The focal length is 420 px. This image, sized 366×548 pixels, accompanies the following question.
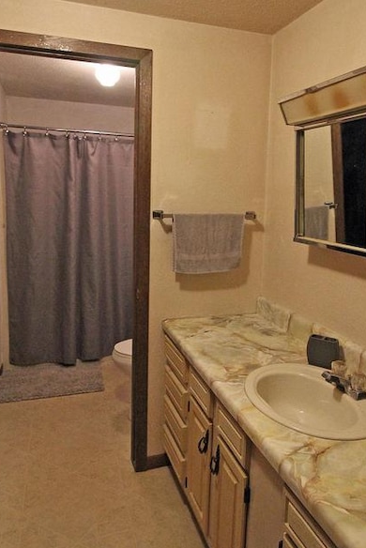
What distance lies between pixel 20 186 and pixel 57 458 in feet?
6.56

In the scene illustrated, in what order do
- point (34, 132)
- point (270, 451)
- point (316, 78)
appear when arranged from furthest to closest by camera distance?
point (34, 132) > point (316, 78) > point (270, 451)

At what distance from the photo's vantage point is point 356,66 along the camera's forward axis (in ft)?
4.81

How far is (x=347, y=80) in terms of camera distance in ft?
4.17

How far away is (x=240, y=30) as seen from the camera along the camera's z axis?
1984mm

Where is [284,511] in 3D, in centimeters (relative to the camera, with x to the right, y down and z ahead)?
(26, 60, 111)

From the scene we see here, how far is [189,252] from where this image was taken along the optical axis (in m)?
2.05

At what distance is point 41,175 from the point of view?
10.9 feet

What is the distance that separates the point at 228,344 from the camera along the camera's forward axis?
5.97 feet

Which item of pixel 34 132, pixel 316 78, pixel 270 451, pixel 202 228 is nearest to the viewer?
pixel 270 451

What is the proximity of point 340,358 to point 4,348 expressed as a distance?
2764mm

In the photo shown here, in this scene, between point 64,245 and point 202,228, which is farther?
point 64,245

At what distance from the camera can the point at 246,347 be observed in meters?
1.79

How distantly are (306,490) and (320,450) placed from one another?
155mm

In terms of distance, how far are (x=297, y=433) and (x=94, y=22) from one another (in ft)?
6.11

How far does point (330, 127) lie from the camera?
1.50 m

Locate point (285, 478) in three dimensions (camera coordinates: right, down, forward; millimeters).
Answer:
(250, 486, 1032)

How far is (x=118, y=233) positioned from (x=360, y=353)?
98.7 inches

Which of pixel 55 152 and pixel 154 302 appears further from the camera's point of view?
pixel 55 152

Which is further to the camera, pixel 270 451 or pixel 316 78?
pixel 316 78

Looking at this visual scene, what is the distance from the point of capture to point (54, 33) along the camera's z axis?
5.95 ft

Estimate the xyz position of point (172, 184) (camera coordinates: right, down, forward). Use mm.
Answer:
(-50, -451, 2046)

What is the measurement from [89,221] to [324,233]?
2.32m
